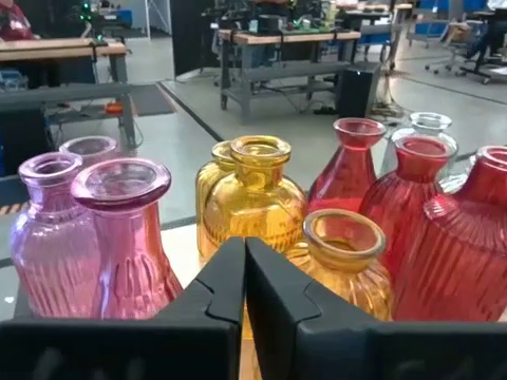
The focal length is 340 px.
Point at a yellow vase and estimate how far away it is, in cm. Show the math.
Pixel: (336, 253)
Edges: (304, 225), (389, 280)
Apparent size = √((389 − 304)² + (280 − 225)²) = 101 px
Real size ≈ 4.6 cm
Depth = focal length × real size ÷ apparent size = 340 × 4.6 ÷ 101 = 15.5 cm
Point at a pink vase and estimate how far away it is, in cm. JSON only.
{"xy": [120, 186], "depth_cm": 11.9}
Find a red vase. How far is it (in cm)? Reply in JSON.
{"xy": [477, 246], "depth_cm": 18.3}
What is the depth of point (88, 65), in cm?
317.0
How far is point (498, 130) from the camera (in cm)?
335.0
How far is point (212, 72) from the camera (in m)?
5.342
